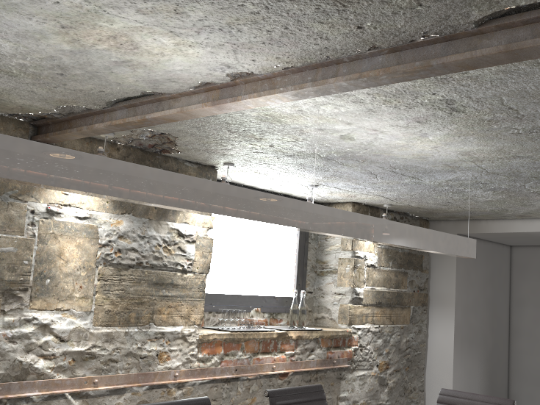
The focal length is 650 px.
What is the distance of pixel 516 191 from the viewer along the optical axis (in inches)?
176

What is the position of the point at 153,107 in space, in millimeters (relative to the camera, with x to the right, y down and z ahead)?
(-496, -406, 2819)

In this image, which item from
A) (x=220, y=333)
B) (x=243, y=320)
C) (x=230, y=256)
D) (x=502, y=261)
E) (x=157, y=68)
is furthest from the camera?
(x=502, y=261)

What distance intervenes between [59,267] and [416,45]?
2.34 m

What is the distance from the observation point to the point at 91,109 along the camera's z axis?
310 cm

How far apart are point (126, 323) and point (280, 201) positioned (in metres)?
1.70

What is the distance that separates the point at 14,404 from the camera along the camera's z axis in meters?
3.31

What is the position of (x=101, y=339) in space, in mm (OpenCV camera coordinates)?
(-932, 758, 3673)

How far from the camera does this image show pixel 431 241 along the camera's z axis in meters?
3.39

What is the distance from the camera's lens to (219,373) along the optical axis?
427 cm

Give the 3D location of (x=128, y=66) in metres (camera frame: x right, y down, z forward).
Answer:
(-0.51, -0.49, 2.40)

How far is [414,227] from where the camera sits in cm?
326

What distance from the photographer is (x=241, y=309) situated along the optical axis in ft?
16.4

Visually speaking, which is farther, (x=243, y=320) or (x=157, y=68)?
(x=243, y=320)

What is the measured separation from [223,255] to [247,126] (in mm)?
1944

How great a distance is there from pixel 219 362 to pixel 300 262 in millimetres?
1467

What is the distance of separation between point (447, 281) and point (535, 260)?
4.76 feet

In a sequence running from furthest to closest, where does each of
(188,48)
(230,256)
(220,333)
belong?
(230,256) > (220,333) > (188,48)

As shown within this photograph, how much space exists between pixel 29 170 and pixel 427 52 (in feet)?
3.89

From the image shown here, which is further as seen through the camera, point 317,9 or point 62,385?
point 62,385

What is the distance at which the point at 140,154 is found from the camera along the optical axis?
3914mm

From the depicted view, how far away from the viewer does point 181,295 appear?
162 inches
